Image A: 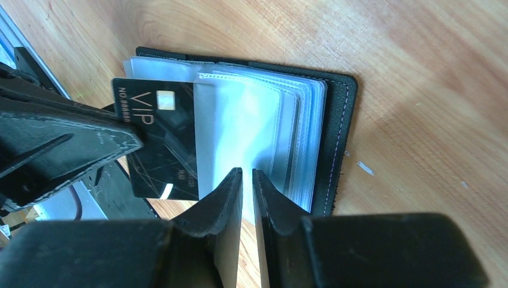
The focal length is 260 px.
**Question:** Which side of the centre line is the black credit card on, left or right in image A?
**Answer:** left

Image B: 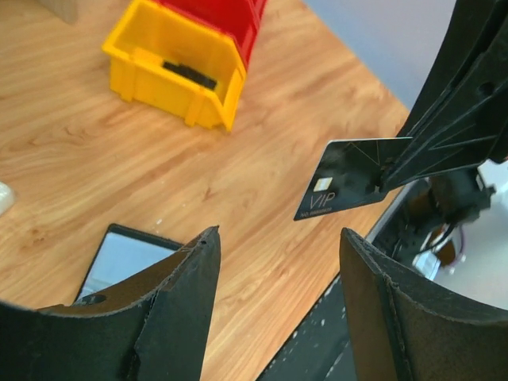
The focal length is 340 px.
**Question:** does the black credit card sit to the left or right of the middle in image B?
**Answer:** right

